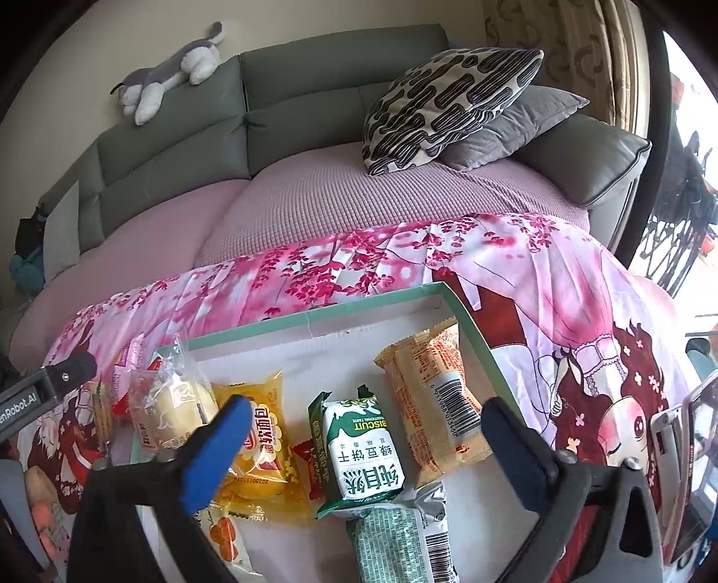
The spot at pixel [329, 509] lies at roughly 12.2 cm from the camera.
From where the picture was taken, the spot at pixel [270, 275] is about 30.9 cm away.
The distance of the spot at pixel [540, 230] from the spot at pixel [473, 529] is about 36.1 cm.
Checking the spot at pixel [485, 372] against the spot at pixel [464, 111], the farther from the camera turns out to be the spot at pixel [464, 111].
In terms of distance to the camera, between the spot at pixel [540, 230] and the spot at pixel [473, 529] the larger belongs to the spot at pixel [540, 230].
The spot at pixel [352, 234] lies at roughly 34.5 cm from the camera.
